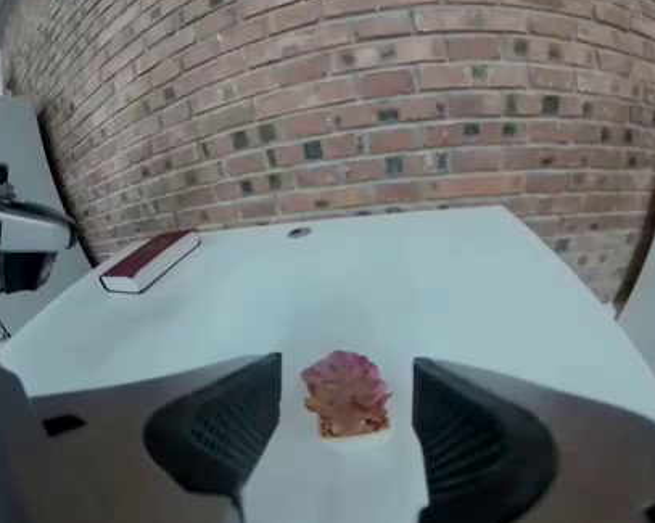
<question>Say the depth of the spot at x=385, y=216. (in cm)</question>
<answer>54.3 cm.</answer>
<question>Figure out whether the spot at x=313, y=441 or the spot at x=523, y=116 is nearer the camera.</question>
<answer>It looks like the spot at x=313, y=441 is nearer.</answer>
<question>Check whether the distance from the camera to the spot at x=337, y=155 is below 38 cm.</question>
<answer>no</answer>
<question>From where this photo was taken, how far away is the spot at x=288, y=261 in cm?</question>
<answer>About 45.7 cm.</answer>
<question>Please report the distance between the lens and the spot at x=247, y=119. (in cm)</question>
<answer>Roughly 50.3 cm.</answer>
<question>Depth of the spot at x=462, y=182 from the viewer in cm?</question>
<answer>I'd say 47.2 cm.</answer>
